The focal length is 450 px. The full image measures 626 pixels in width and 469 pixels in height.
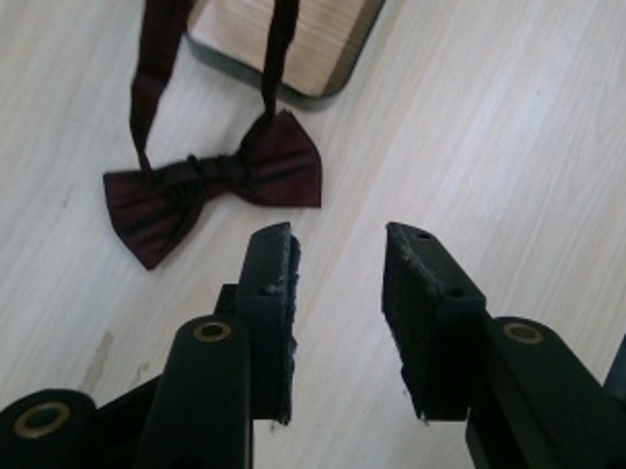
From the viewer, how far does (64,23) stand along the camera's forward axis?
25.0 centimetres

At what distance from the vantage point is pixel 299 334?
10.43 inches

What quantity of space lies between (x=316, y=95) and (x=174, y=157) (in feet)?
0.294

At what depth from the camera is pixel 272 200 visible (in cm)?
25.1

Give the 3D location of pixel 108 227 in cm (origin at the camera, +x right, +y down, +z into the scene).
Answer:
(-11.8, -0.4, 25.3)

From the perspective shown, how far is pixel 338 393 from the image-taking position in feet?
0.878

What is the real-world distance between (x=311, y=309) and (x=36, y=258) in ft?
0.528

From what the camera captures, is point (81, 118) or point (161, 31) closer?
point (161, 31)

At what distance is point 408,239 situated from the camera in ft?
0.316

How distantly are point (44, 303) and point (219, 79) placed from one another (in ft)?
0.537

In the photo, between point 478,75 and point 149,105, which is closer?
point 149,105

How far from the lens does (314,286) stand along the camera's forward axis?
26.6 cm

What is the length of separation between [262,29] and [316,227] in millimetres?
118

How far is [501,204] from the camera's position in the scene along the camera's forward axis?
0.913 feet

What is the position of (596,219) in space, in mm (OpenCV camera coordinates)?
(178, -10, 285)

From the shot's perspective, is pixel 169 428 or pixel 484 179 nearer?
pixel 169 428

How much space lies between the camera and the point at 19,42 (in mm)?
247
